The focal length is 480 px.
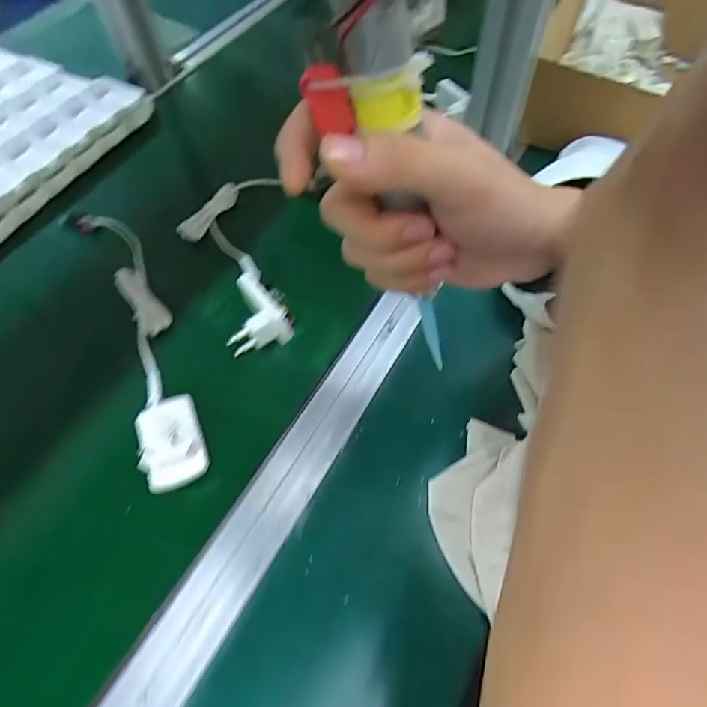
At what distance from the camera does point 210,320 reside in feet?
1.379

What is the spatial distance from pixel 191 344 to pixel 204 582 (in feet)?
0.630

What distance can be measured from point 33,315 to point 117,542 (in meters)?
0.239

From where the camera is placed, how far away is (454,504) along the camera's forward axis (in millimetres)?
318

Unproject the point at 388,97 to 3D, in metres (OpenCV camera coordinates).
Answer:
(0.013, -0.094, 0.174)

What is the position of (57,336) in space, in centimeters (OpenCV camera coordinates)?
(-29.7, -1.7, 47.9)

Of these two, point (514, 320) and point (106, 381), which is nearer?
point (514, 320)

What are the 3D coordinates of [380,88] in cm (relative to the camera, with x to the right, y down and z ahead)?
(1.0, -9.6, 17.2)

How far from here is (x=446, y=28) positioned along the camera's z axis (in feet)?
1.967

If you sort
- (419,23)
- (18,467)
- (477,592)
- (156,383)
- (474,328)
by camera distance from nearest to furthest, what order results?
(419,23), (477,592), (156,383), (474,328), (18,467)

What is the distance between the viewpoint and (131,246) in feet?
1.509

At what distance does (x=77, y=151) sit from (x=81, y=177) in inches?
1.11

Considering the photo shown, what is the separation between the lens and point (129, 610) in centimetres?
44.5

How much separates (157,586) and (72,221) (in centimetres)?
37.8

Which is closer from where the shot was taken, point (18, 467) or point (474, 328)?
point (474, 328)

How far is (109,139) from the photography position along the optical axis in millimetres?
549

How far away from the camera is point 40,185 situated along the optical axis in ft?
1.617

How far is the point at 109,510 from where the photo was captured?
47.7 centimetres

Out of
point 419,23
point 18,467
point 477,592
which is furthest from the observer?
point 18,467

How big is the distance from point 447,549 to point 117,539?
339 mm

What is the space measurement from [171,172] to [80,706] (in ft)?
1.921

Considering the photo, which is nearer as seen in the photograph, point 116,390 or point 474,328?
point 474,328

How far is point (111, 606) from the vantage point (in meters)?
0.442
